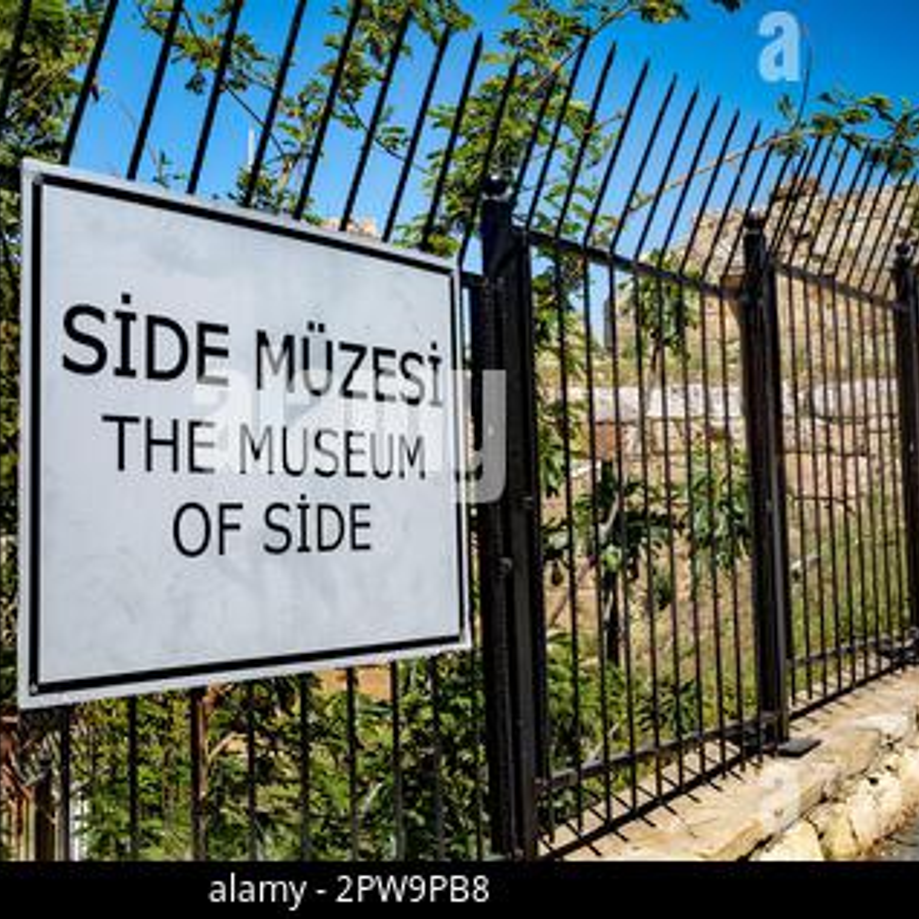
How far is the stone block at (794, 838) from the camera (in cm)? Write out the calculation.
Opposite edges: (755, 857), (825, 855)
Real size ~ 20.1 cm
Apparent size = sqrt((825 - 755)**2 + (857 - 855)**2) = 70 px
Focal length ~ 1060 px
Distance = focal length * real size / apparent size = 1060 * 20.1 / 70 = 304.4 cm
